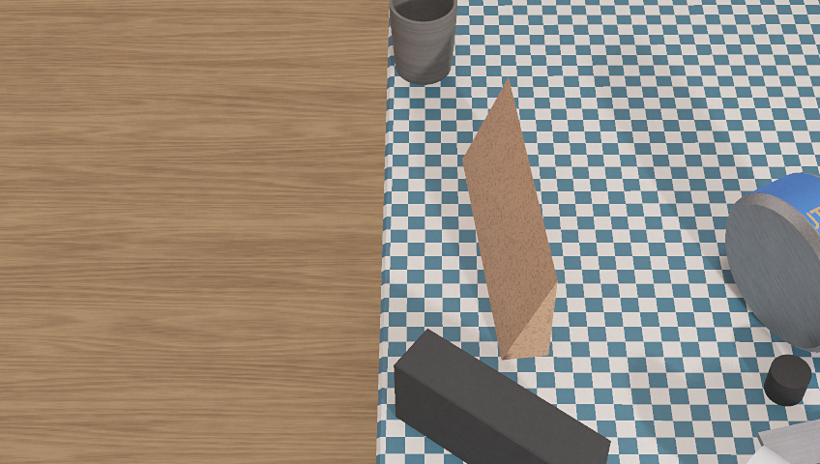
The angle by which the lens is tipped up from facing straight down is 40°.
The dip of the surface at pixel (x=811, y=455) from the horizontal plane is 0°.
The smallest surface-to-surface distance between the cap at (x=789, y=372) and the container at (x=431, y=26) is 26.5 cm.
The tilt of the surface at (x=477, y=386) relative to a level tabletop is 0°.
